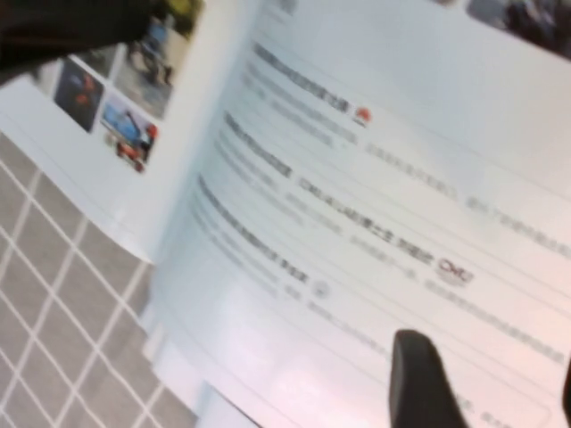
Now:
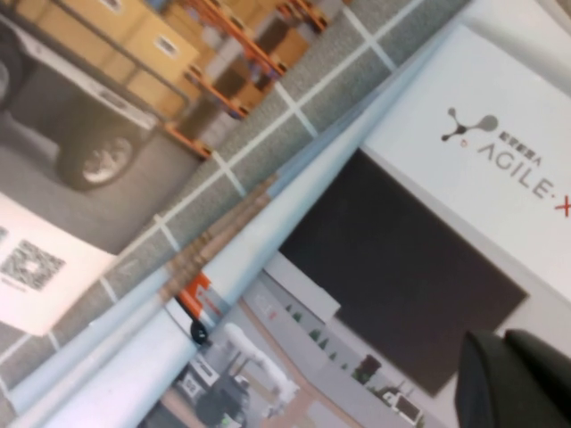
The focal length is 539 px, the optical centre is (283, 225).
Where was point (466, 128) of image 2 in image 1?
out of view
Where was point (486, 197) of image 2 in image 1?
out of view
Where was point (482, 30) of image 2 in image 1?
out of view
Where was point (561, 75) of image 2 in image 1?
out of view
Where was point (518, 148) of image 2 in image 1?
out of view
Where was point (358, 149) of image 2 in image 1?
out of view
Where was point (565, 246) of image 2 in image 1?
out of view
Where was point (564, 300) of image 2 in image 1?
out of view
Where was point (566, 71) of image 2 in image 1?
out of view
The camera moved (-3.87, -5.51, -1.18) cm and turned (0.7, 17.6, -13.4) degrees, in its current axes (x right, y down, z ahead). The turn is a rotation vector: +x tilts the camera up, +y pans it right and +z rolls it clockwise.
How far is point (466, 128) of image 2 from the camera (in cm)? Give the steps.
Match in image 1: out of view, so can't triangulate
Estimated depth ≈ 20.0 cm
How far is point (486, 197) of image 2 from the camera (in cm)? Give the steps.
Match in image 1: out of view, so can't triangulate
Estimated depth ≈ 20.0 cm
